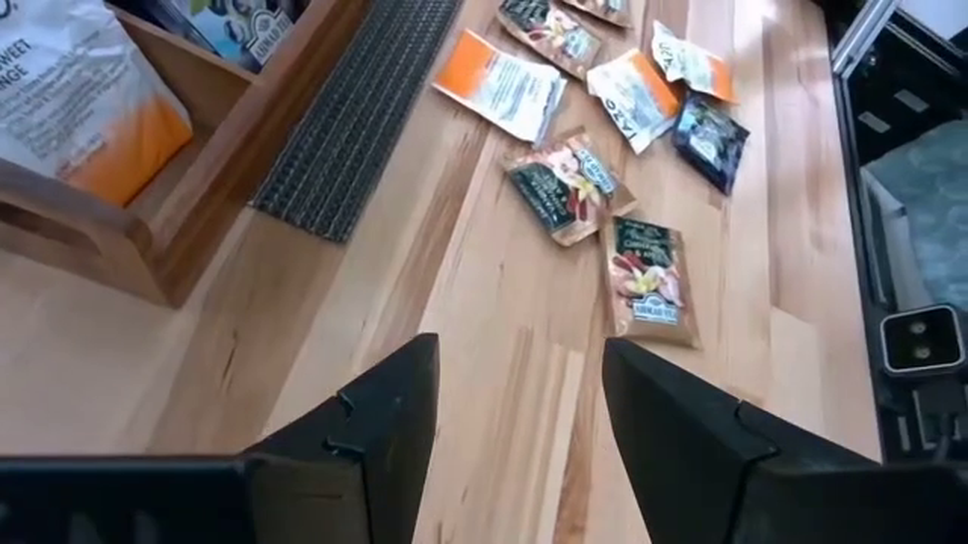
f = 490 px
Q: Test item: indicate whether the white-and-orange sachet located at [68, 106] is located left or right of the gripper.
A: Left.
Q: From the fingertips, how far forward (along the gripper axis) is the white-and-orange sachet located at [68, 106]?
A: 74 mm.
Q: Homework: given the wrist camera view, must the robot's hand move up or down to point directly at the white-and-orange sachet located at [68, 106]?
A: Up.
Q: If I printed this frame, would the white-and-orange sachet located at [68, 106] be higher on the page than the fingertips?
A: Yes.
